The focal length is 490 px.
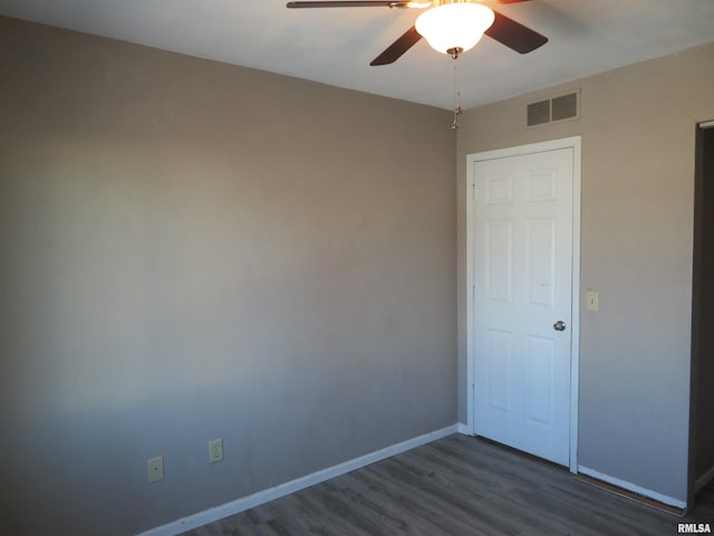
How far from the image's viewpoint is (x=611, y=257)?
296cm

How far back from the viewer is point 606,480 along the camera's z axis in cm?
304

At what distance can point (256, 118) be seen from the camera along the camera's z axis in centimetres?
282

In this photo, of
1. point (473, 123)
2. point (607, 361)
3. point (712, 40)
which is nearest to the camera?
point (712, 40)

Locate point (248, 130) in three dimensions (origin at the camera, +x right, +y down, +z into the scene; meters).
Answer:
(-0.62, -0.78, 2.79)

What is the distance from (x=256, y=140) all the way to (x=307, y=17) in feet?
2.82

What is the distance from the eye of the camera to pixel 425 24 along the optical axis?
149cm

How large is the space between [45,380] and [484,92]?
3.03 meters

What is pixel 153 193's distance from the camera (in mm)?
2502

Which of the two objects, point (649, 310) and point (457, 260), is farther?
point (457, 260)

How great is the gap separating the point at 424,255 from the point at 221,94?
181 centimetres

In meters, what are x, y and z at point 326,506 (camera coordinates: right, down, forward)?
(-0.18, 1.40, 2.88)

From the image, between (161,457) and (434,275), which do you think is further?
(434,275)

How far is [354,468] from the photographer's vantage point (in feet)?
10.9

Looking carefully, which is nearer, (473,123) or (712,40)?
(712,40)

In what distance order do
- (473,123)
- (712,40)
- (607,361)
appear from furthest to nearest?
1. (473,123)
2. (607,361)
3. (712,40)

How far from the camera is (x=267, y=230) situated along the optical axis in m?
2.88

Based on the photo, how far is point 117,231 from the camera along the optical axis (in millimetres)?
2404

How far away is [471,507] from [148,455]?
181 cm

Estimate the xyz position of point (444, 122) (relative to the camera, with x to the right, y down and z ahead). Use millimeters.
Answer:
(671, -1116, 3764)

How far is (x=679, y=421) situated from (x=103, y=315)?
122 inches

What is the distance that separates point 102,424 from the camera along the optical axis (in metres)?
2.39

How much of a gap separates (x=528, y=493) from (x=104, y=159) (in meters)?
3.01
